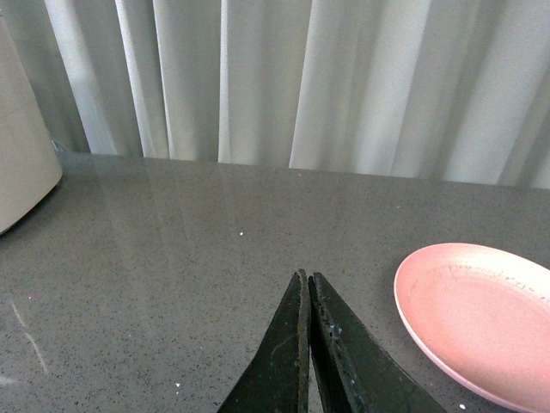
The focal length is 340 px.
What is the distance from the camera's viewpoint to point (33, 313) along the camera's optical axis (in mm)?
393

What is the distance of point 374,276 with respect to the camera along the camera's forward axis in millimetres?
445

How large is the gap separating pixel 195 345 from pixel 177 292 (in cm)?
8.4

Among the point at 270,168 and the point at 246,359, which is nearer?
the point at 246,359

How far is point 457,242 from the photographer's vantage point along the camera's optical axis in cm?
50.8

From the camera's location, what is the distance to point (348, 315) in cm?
7.9

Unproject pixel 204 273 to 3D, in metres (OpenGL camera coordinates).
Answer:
(-0.093, -0.081, -0.451)

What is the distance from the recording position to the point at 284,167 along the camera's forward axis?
74.9cm

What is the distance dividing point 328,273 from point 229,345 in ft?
0.530

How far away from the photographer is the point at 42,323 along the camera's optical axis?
0.379 meters

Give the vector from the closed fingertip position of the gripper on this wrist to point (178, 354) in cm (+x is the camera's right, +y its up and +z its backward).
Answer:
(-10.7, -12.3, -24.5)

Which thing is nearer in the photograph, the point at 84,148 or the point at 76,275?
the point at 76,275

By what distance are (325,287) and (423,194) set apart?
61.2cm

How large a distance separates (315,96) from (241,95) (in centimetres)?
13.9

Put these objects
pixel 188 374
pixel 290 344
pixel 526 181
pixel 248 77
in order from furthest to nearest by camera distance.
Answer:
1. pixel 526 181
2. pixel 248 77
3. pixel 188 374
4. pixel 290 344

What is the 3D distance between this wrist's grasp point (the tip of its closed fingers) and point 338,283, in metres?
0.347

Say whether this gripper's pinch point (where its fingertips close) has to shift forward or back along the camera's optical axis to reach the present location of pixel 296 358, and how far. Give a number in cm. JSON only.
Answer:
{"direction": "back", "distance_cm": 3.6}

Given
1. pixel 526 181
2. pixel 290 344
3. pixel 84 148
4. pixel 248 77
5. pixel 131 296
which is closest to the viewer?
pixel 290 344

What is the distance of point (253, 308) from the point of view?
39.9 centimetres

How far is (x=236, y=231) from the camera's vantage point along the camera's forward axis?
0.536m

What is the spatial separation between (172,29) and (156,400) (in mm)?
567

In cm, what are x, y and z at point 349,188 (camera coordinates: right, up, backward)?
(14.4, 4.5, -66.3)

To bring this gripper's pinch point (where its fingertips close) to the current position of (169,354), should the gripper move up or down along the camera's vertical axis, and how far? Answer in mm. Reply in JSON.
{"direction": "down", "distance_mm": 123}

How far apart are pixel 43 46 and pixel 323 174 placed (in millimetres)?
621

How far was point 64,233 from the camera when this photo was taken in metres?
0.530

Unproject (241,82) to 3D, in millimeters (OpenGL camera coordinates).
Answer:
(-61, 237, -627)

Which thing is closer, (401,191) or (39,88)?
(401,191)
